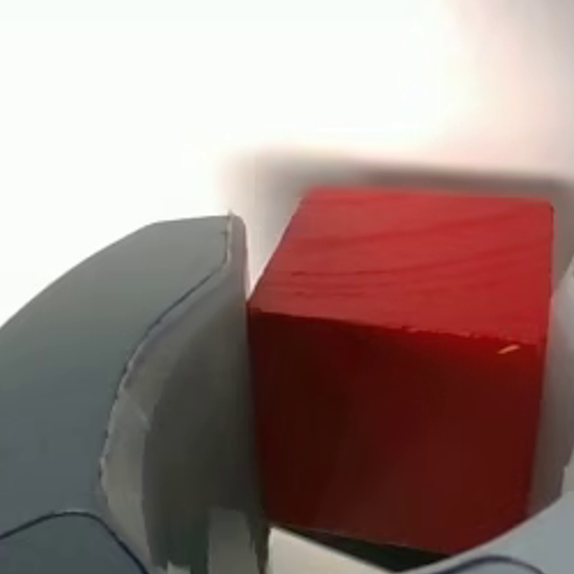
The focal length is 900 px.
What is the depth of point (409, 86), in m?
0.157
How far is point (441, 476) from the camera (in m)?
0.123
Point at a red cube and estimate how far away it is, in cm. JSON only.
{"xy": [400, 306], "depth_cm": 11.8}
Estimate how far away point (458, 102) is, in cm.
15.6
